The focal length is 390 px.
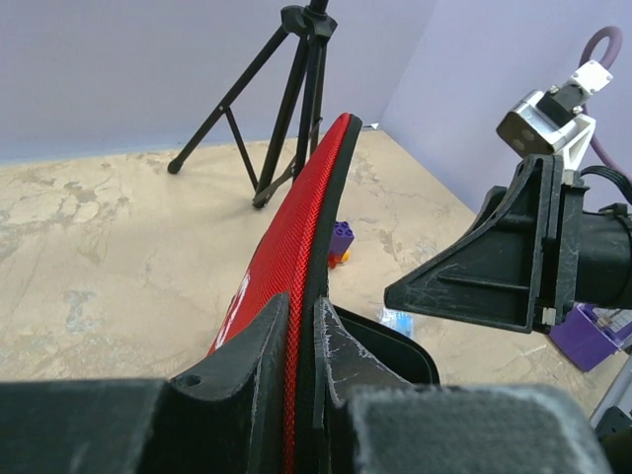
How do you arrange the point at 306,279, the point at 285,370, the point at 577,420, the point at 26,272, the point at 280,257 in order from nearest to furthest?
the point at 577,420 → the point at 285,370 → the point at 306,279 → the point at 280,257 → the point at 26,272

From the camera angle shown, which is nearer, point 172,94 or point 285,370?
point 285,370

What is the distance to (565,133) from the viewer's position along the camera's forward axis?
245 millimetres

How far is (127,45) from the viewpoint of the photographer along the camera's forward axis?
536mm

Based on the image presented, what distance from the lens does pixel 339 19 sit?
0.72 meters

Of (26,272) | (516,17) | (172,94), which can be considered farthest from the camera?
(516,17)

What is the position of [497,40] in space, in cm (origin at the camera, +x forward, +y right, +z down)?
(75.4, 34.6, -39.4)

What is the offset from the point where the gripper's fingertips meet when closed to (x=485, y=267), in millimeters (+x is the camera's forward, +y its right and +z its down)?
(76, 103, -9)

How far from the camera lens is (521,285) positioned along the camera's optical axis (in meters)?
0.22

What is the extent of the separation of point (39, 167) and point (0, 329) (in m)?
0.26

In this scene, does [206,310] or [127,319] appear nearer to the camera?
[127,319]

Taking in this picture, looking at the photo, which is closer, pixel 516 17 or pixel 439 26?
pixel 516 17

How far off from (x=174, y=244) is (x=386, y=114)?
26.93 inches

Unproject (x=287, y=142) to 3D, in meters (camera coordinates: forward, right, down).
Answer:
(0.792, -0.071, -0.201)

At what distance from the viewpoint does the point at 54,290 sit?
0.42m

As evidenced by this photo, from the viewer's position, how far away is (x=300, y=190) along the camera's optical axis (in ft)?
0.65

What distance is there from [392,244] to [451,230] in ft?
0.55

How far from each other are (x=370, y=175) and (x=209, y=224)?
37.8 cm

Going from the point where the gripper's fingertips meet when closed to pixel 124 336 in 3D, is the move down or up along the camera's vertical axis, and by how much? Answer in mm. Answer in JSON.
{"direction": "down", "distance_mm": 79}

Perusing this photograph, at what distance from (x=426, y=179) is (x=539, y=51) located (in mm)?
318

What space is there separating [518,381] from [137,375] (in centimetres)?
50.3

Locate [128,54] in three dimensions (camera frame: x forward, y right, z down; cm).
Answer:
(54.3, -27.6, -26.4)

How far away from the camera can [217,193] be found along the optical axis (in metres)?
0.61

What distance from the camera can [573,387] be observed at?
22.80 inches

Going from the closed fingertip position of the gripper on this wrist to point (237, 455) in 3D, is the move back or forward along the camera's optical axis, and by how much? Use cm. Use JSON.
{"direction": "back", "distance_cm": 9.1}

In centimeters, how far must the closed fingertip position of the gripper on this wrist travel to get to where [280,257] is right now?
2.7

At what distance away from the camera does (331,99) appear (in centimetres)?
84.6
